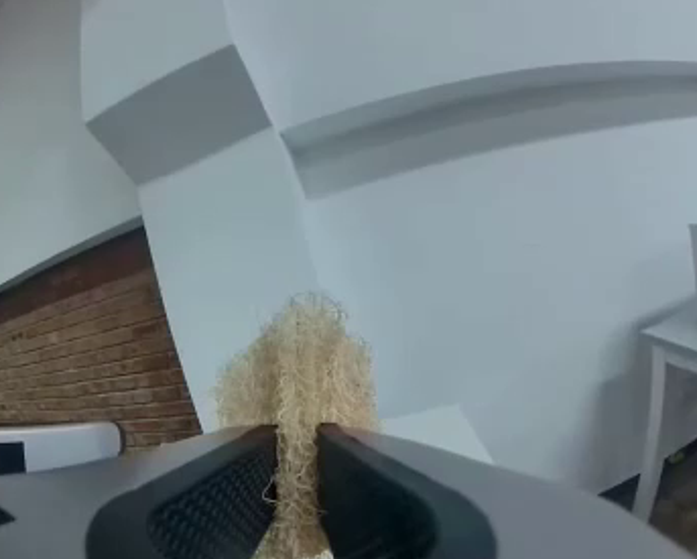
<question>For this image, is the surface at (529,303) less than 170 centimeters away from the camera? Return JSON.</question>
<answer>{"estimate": true}</answer>
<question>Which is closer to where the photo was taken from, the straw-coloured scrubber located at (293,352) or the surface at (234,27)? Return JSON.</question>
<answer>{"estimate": "straw-coloured scrubber located at (293,352)"}</answer>
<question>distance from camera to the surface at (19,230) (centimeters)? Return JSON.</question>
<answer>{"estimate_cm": 71.5}</answer>
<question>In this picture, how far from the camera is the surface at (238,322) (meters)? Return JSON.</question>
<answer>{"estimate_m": 0.666}</answer>
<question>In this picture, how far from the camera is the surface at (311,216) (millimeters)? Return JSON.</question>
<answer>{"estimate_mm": 783}</answer>
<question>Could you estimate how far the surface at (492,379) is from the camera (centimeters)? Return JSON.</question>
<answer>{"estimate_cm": 82.7}</answer>
